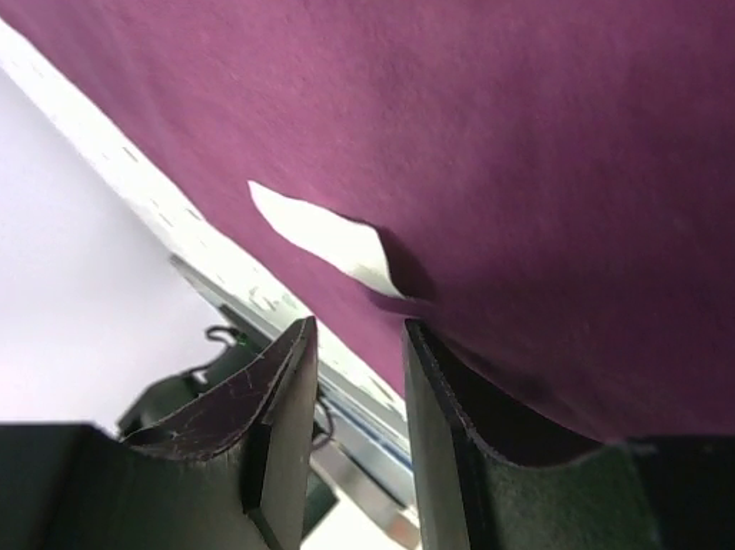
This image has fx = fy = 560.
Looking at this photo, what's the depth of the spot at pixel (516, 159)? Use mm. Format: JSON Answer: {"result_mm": 65}
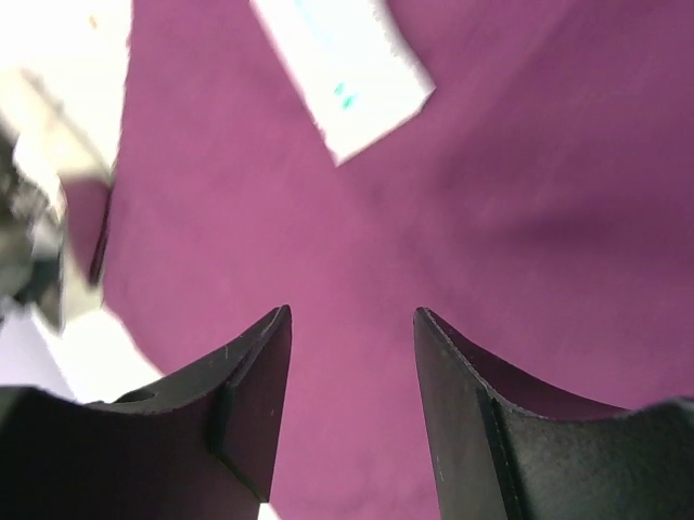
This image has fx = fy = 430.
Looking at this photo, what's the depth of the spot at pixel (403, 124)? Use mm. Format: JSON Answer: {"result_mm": 171}
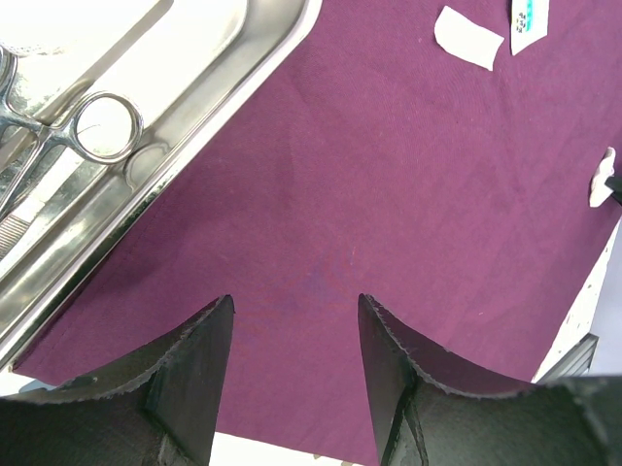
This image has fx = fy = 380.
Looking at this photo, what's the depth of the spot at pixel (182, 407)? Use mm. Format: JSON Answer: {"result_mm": 87}
